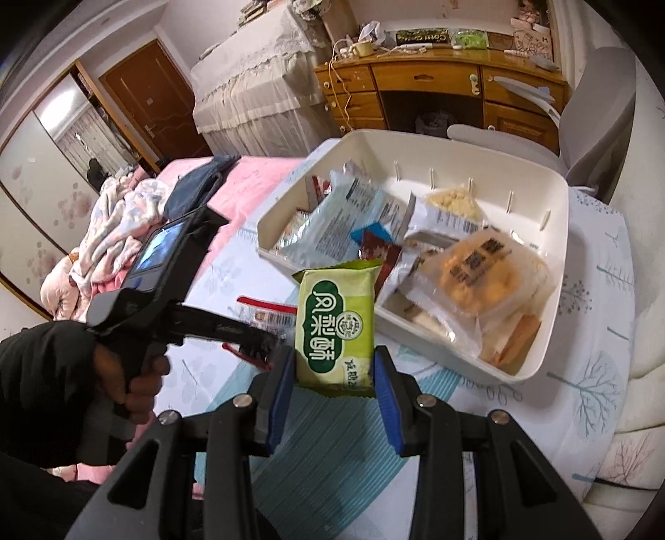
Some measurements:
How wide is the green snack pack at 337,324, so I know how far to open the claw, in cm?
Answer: Approximately 3.7 centimetres
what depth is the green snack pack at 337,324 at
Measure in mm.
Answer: Approximately 119 millimetres
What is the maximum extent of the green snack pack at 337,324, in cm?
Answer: Approximately 6.1 centimetres
